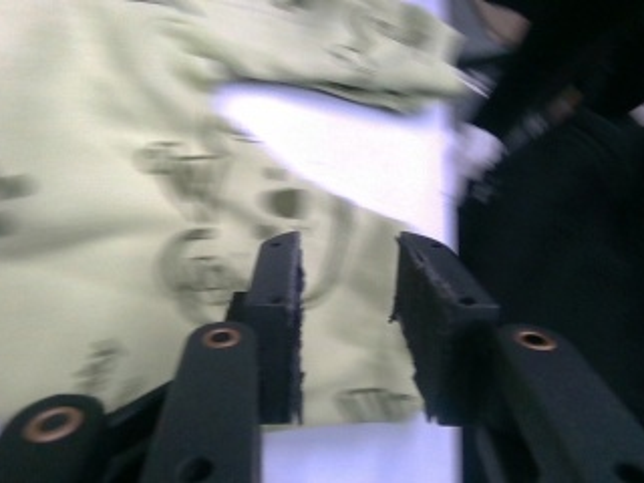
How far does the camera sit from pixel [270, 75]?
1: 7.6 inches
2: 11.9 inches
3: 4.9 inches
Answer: 1
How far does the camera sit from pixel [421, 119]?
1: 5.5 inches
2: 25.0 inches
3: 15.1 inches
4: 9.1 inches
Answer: 4
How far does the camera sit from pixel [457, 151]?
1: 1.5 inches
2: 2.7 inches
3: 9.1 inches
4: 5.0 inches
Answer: 3
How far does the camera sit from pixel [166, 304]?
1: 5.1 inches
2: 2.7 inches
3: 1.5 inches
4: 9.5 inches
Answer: 1
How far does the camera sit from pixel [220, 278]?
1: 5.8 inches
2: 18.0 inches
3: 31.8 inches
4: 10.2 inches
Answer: 1
